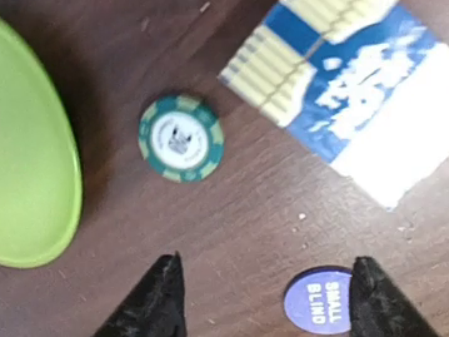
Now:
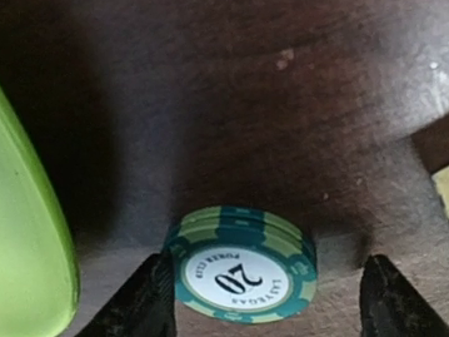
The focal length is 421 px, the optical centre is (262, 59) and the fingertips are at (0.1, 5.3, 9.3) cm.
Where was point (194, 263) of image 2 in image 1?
[155, 137]
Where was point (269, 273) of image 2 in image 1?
[191, 127]
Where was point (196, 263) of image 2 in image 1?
[156, 136]
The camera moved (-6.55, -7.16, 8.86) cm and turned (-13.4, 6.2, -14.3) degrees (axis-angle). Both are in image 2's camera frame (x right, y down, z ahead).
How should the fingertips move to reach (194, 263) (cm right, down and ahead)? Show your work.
In image 1: (155, 137)
Lens distortion: large, but it mostly cancels out here
Without the rotation = (155, 137) rotated by (13.4, -6.2, 14.3) degrees = (102, 4)
Shift in y = 4 - 263 = -259 px
Pixels from centre = 4 - 59 = -55 px
Depth = (focal length · move down - pixels from centre · move ahead) / shift = (421 · (-7.16) - (-55) · 8.86) / (-259) = (-3014.36 - (-487.3)) / (-259) = -2527.06 / (-259) = 9.8 cm
Right of the camera ≈ -1.7 cm
Down from the camera ≈ 5.2 cm
From the fingertips = (right, down, depth) - fingertips = (-1.7, 5.2, 9.8) - (0.1, 5.3, 9.3) = (-1.8, -0.1, 0.5) cm
Between the fingers? yes
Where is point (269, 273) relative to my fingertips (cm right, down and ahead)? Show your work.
In image 1: (191, 127)
Lens distortion: large, but it mostly cancels out here
Without the rotation = (191, 127) rotated by (13.4, -6.2, 14.3) degrees = (141, 3)
Shift in y = 3 - 273 = -270 px
Pixels from centre = 3 - 59 = -56 px
Depth = (focal length · move down - pixels from centre · move ahead) / shift = (421 · (-7.16) - (-56) · 8.86) / (-270) = (-3014.36 - (-496.16)) / (-270) = -2518.2 / (-270) = 9.3 cm
Right of the camera ≈ 0.2 cm
Down from the camera ≈ 5.2 cm
From the fingertips = (right, down, depth) - fingertips = (0.2, 5.2, 9.3) - (0.1, 5.3, 9.3) = (0.1, -0.1, 0.0) cm
Between the fingers? yes
